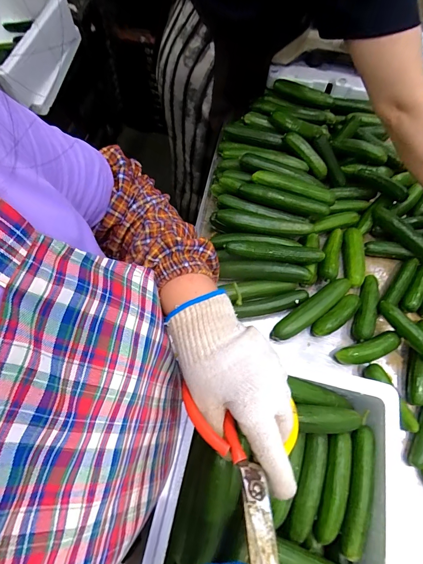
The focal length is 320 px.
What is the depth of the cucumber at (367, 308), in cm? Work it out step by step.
Edges: (374, 275), (359, 342)
Actual span ~ 12.5 cm
Span in the image = sqrt((374 - 359)**2 + (342 - 275)**2) = 69 px
Distance from the camera = focal length * actual span / span in the image = 320 * 12.5 / 69 = 58.0 cm
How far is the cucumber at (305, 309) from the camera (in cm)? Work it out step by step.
Edges: (272, 340), (349, 281)
Actual span ~ 17.3 cm
Span in the image = sqrt((349 - 272)**2 + (340 - 281)**2) = 97 px
Distance from the camera = focal length * actual span / span in the image = 320 * 17.3 / 97 = 57.1 cm
